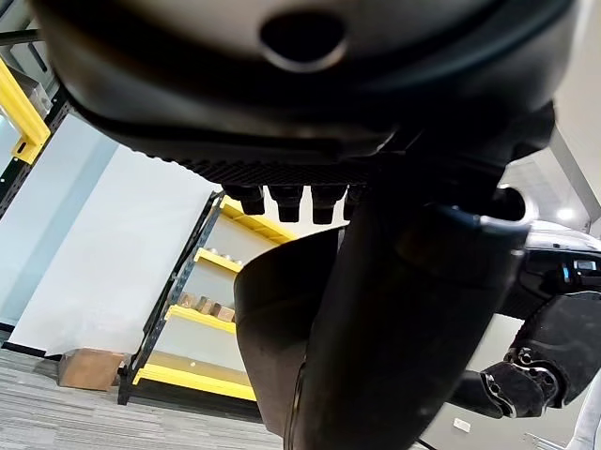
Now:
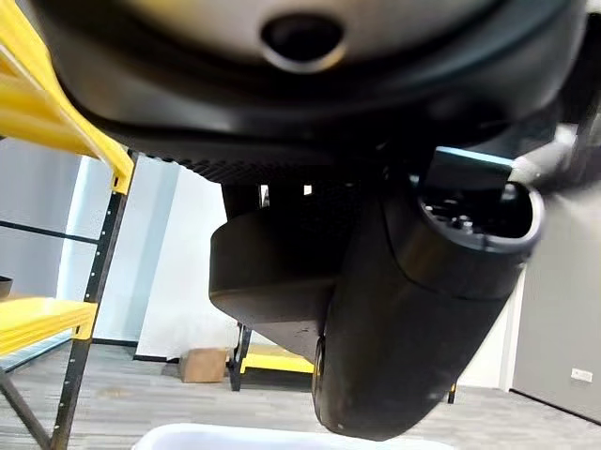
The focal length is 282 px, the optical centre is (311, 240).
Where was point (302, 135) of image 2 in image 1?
on the gripper
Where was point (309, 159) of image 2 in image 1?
on the gripper
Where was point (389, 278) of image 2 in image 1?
on the gripper
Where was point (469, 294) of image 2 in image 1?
on the gripper
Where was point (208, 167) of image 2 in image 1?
on the gripper
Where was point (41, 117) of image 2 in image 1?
out of view
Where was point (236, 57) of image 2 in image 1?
on the gripper
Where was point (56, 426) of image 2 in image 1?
out of view
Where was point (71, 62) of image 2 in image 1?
on the gripper
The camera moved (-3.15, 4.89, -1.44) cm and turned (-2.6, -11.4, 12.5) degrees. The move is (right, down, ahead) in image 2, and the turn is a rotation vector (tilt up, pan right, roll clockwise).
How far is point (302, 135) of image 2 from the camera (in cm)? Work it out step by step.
Match in image 1: it moves with the camera, so can't triangulate
Depth by eye ≈ 5.5 cm
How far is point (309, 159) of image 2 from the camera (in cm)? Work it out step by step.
Match in image 1: it moves with the camera, so can't triangulate
Depth by eye ≈ 6.1 cm
